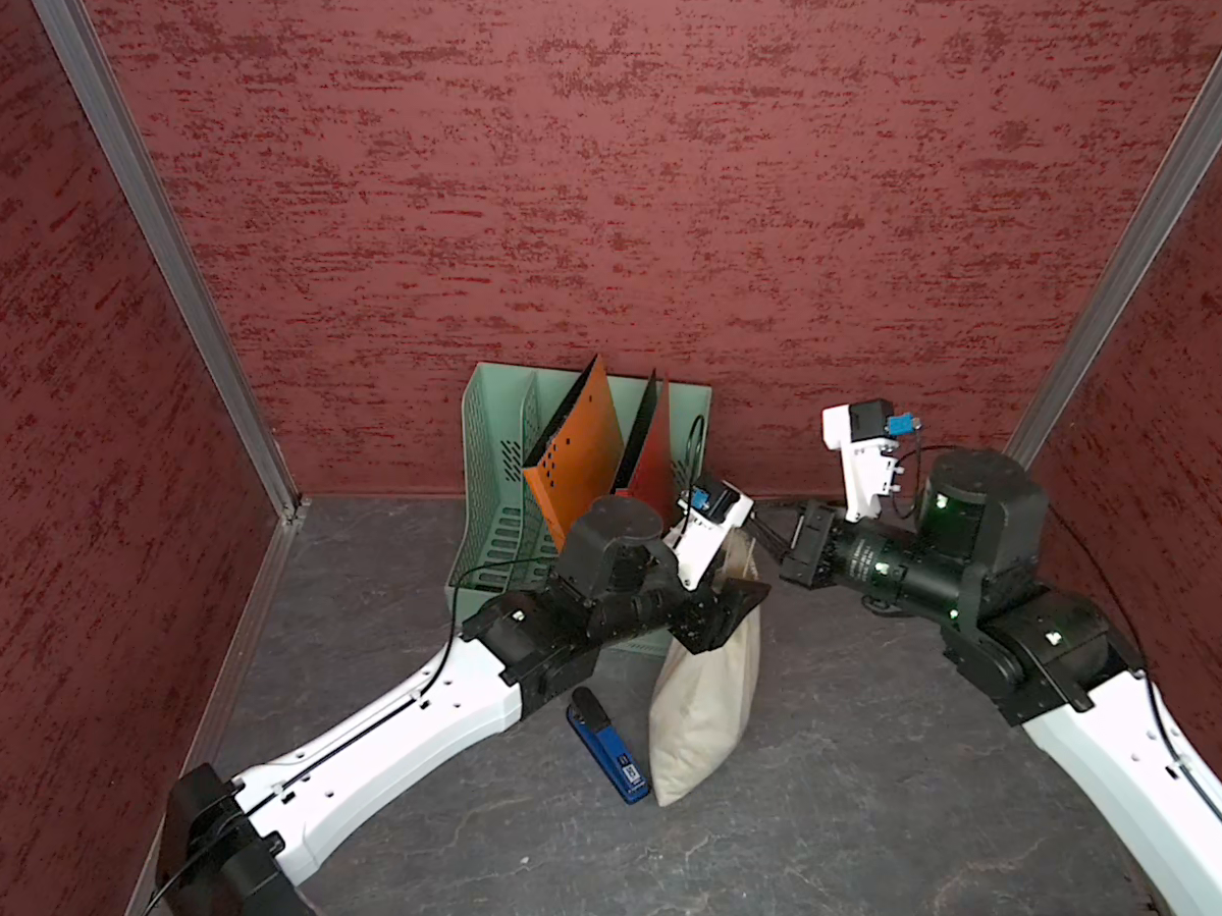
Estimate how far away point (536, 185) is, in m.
0.87
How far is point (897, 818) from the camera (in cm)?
90.4
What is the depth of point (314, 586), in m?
1.13
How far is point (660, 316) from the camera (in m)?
1.00
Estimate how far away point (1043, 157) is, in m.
0.85
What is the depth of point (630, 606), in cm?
59.2
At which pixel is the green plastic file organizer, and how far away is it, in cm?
(506, 412), 105.0 cm
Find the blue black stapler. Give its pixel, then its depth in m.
(604, 743), 0.913 m
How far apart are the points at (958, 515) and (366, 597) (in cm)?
86.9
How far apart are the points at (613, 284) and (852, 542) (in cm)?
57.3
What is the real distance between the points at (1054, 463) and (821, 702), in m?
0.52
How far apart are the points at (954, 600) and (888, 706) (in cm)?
53.6
